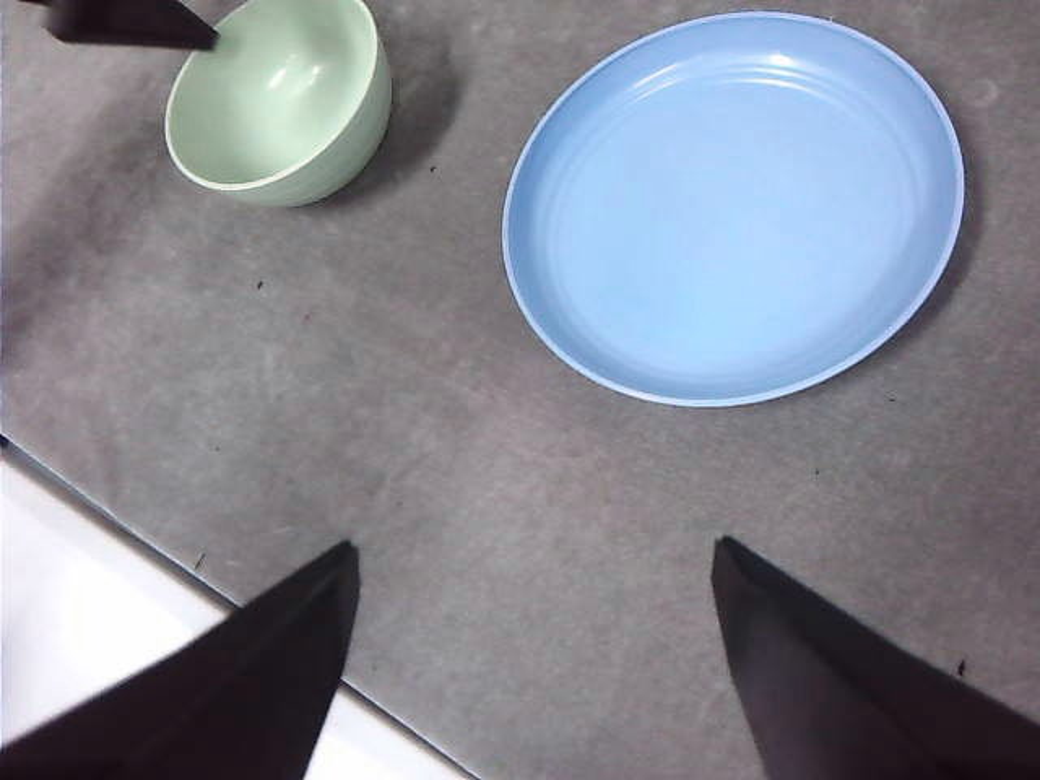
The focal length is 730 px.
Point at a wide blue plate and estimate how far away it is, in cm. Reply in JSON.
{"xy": [735, 202], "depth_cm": 35.3}
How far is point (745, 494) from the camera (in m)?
0.310
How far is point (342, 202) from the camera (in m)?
0.433
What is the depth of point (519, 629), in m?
0.321
